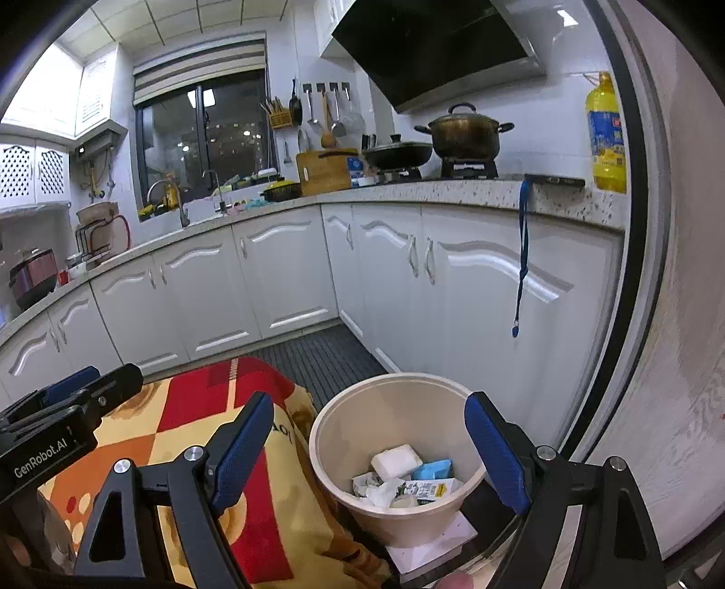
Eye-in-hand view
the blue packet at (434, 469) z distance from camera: 493 mm
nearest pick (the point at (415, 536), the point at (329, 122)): the point at (415, 536)
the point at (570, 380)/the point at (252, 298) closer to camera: the point at (570, 380)
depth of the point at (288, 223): 1302 mm
